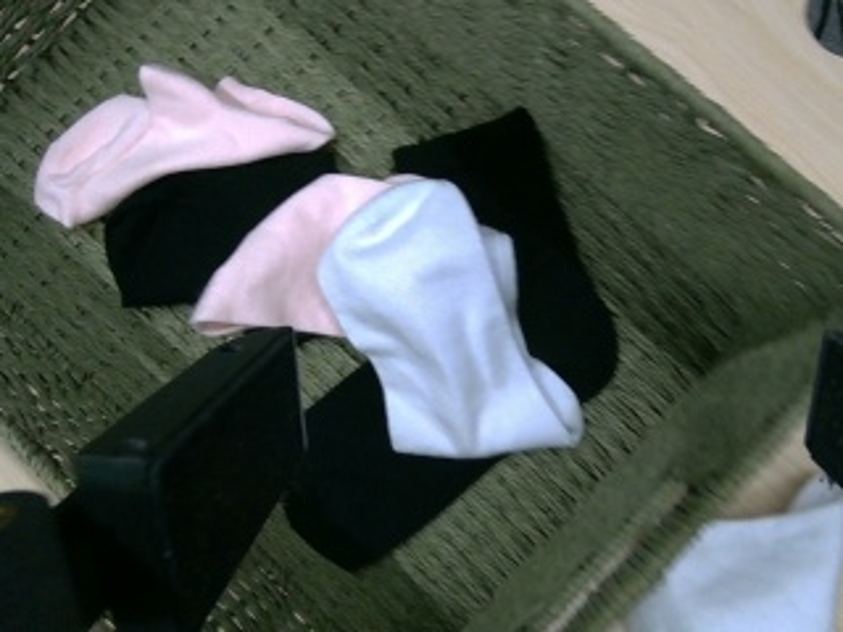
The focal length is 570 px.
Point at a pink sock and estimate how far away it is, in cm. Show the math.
Pixel: (190, 127)
Edges: (39, 168), (270, 94)
Apparent span = sqrt((270 - 39)**2 + (168 - 94)**2) = 243 px
Actual span ~ 12.3 cm
Depth = focal length * actual span / apparent span = 570 * 12.3 / 243 = 28.9 cm
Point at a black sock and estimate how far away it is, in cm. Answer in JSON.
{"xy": [183, 222], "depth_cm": 28.8}
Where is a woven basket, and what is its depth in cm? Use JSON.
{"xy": [733, 262], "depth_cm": 24.0}
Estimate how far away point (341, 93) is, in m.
0.302
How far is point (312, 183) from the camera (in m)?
0.285
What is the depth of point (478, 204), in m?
0.284
